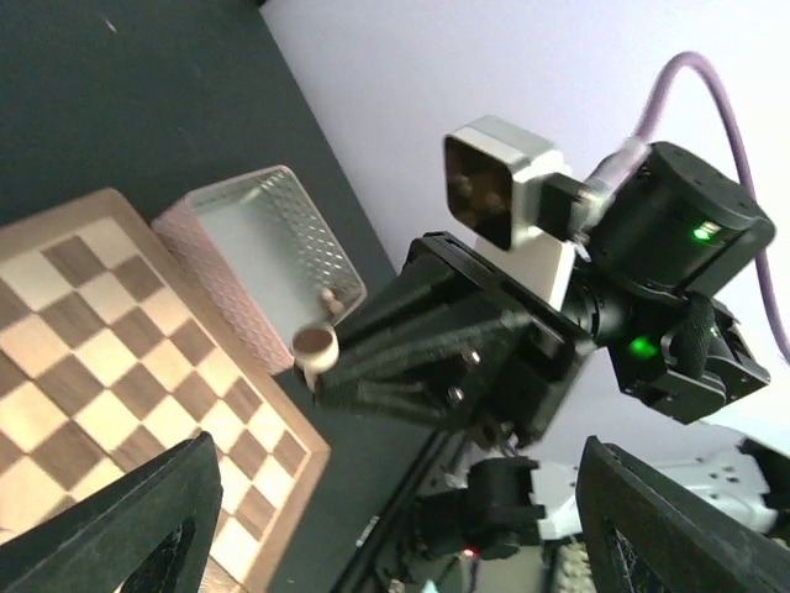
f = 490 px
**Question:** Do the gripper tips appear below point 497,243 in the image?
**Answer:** yes

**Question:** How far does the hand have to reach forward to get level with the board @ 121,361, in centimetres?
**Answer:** about 19.4 cm

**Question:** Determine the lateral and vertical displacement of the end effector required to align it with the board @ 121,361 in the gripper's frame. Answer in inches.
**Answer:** left: 7.3 in, then down: 4.0 in

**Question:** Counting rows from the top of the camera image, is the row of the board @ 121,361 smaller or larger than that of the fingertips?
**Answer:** smaller

